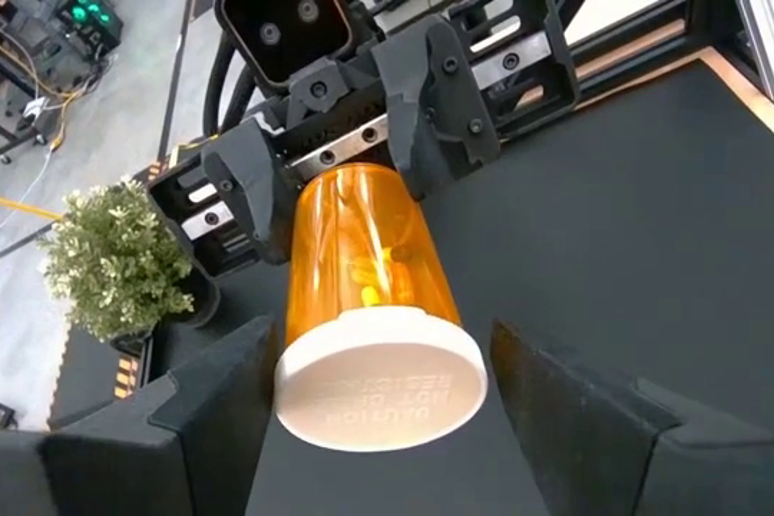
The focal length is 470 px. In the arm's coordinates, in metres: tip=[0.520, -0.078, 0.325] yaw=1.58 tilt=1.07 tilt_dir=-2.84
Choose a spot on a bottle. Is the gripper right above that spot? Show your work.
Bottle: at (371, 310)
Going straight down, the gripper lands at: (383, 344)
Gap right in the image ≈ 0.007 m (measured in the arm's xy plane; from this camera angle, the point appears left of the landing spot)
Gap up in the image ≈ -0.005 m (measured in the arm's xy plane; from this camera angle, the point appears above the landing spot)
Image right, in the arm's axes = (cos(yaw), sin(yaw)) = (cos(1.58), sin(1.58)) = (-0.009, 1.000)
Image up, in the arm's axes = (-sin(yaw), cos(yaw)) = (-1.000, -0.009)
Move = gap right × image right + gap up × image up = 0.007 × (-0.009, 1.000) + (-0.005) × (-1.000, -0.009) = (0.005, 0.007) m
Goal = tip + move = (0.520, -0.078) + (0.005, 0.007) = (0.525, -0.071) m
Distance to move = √(0.005² + 0.007²) = 0.009 m
Lined up (within 0.02 m)? 0.009 < 0.02, so yes
